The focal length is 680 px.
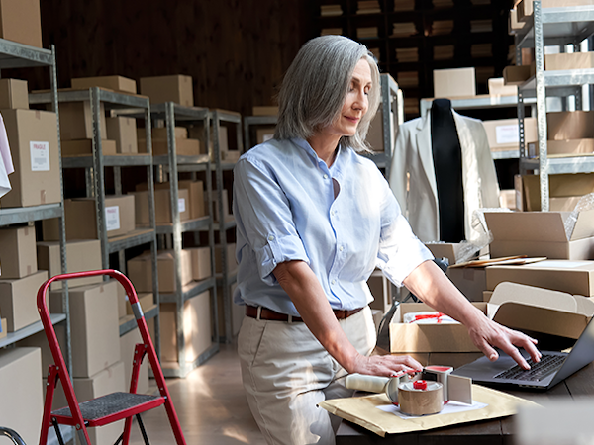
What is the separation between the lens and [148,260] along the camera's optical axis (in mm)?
4547

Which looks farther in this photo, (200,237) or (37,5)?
(200,237)

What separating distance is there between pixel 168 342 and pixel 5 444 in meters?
2.08

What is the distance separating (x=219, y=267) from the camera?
5887 mm

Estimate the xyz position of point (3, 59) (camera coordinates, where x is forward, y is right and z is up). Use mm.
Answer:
(3136, -1337, 742)

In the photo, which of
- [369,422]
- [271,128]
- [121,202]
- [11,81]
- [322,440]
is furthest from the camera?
[271,128]

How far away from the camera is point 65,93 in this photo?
153 inches

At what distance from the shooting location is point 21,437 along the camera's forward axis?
8.94ft

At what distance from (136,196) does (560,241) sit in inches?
120

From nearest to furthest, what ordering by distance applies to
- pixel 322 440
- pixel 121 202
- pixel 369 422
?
1. pixel 369 422
2. pixel 322 440
3. pixel 121 202

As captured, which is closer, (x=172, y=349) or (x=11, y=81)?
(x=11, y=81)

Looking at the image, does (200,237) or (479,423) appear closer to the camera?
(479,423)

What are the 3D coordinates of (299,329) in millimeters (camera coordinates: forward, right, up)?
(1422, 5, -225)

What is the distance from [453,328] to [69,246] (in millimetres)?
2517

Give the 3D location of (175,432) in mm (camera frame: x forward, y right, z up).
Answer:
(2295, -407, -706)

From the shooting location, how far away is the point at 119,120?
418 cm

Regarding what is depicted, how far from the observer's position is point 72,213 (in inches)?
156

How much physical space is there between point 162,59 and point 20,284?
15.4ft

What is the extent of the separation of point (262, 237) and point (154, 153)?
3656 millimetres

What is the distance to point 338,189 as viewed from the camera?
152cm

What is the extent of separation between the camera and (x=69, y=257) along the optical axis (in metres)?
3.57

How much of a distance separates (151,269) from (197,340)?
698 mm

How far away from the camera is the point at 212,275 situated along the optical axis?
540 centimetres
